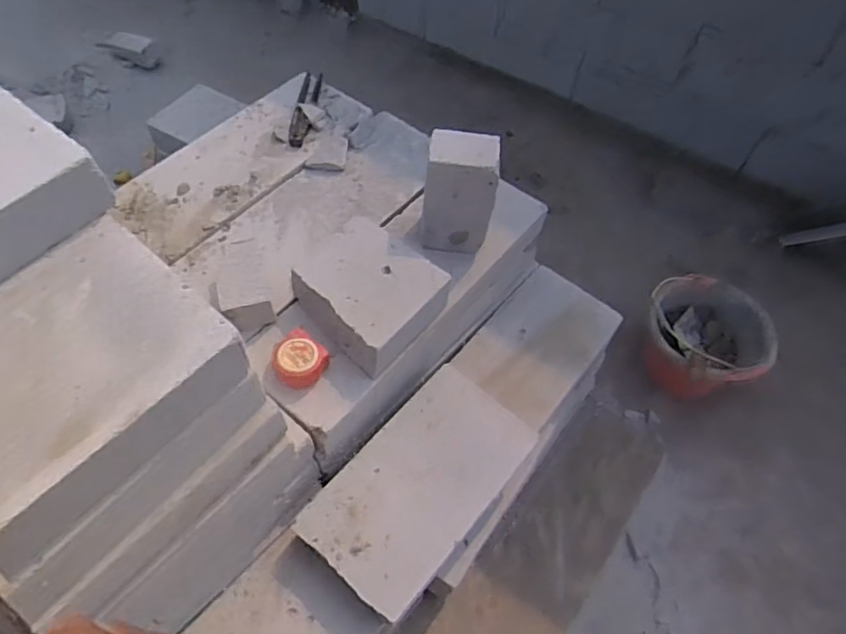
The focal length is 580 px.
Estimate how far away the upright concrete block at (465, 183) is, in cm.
95.3
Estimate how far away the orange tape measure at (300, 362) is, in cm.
86.6
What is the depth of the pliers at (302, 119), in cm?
118.4
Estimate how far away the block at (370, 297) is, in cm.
91.5
